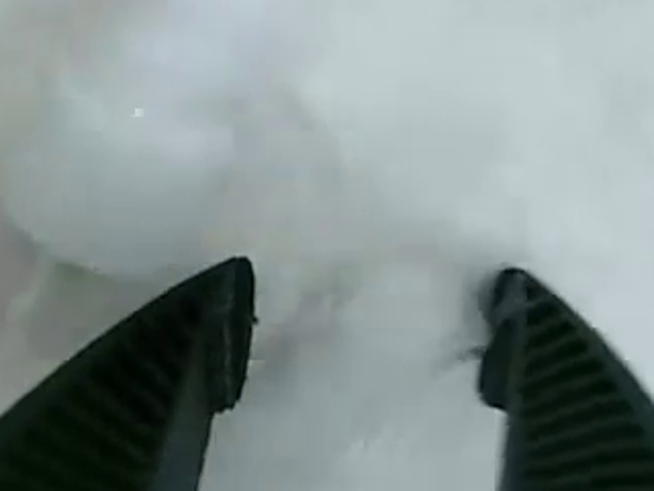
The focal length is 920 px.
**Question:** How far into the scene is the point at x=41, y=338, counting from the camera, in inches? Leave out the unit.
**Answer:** 5.2

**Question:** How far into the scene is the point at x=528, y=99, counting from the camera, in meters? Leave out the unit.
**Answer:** 0.112

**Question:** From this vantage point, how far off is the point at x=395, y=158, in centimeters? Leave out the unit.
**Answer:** 11.6

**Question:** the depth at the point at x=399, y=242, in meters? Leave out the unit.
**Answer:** 0.121

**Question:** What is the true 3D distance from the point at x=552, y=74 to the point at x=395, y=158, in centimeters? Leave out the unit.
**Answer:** 2.2

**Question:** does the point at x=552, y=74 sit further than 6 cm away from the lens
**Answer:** Yes

